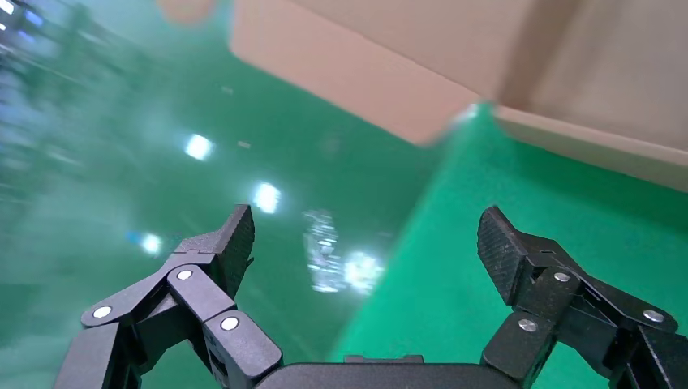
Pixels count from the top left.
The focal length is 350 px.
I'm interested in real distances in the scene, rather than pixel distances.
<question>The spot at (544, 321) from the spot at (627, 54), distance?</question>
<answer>23.6 cm.</answer>
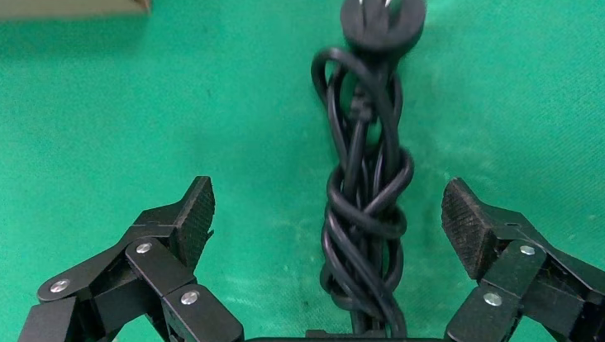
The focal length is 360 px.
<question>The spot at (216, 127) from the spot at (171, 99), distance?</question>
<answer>3.1 cm.</answer>
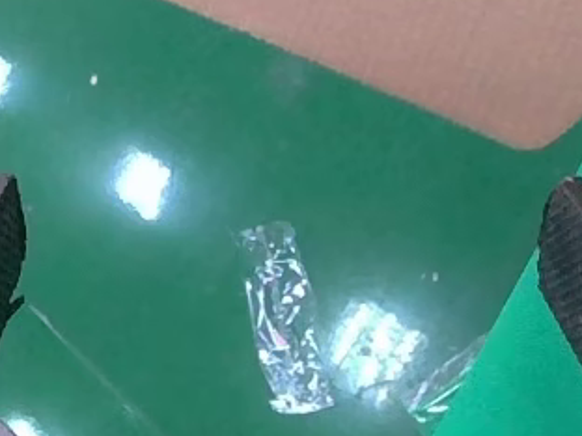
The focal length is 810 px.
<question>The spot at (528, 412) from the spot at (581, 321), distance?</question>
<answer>16.2 cm.</answer>
